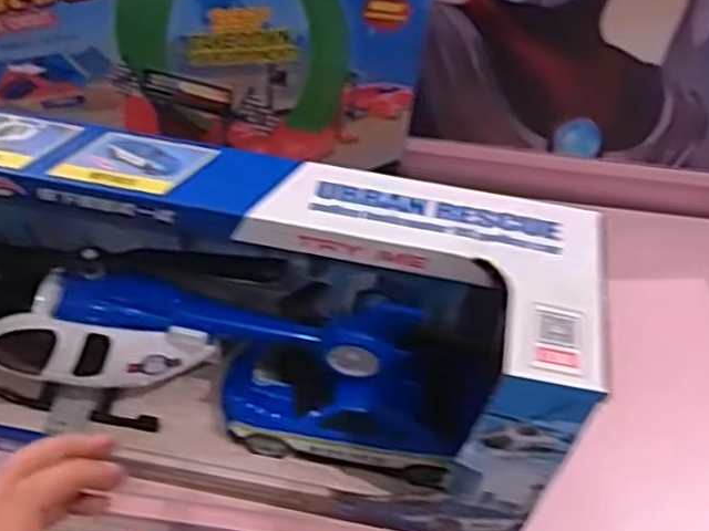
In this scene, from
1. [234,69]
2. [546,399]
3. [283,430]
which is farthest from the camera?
[234,69]

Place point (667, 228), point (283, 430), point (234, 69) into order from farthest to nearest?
1. point (667, 228)
2. point (234, 69)
3. point (283, 430)

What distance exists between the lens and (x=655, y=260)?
66.2 centimetres

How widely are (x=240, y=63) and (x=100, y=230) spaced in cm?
14.1

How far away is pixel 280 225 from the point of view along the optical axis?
0.39 metres

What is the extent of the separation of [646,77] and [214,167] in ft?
1.12

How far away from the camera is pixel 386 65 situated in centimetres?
50.6

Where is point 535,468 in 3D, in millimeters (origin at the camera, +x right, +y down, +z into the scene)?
(91, 102, 401)

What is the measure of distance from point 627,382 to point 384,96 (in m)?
0.27

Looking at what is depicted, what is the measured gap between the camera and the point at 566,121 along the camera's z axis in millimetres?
620

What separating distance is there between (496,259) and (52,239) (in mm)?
291

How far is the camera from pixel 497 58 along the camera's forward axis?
1.908 ft

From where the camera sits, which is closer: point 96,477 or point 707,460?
point 96,477

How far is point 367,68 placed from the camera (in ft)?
1.67

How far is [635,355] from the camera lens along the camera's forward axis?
586 mm

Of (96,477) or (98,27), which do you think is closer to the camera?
(96,477)

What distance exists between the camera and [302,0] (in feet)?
1.56

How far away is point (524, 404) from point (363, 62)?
248 millimetres

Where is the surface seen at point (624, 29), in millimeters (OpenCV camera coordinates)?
(186, -163, 550)

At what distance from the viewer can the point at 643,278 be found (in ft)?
2.06

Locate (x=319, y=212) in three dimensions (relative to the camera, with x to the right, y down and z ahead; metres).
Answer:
(-0.018, -0.026, 0.396)

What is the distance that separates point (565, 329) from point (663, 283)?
11.74 inches
